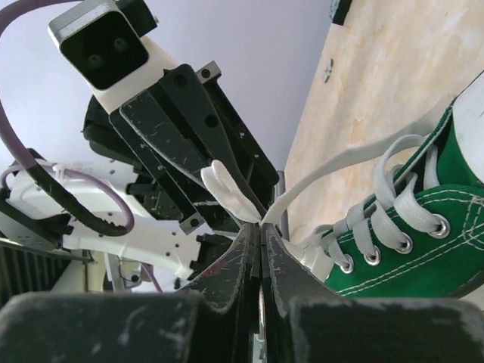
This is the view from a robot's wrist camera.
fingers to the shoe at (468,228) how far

That's about 8.3 centimetres.

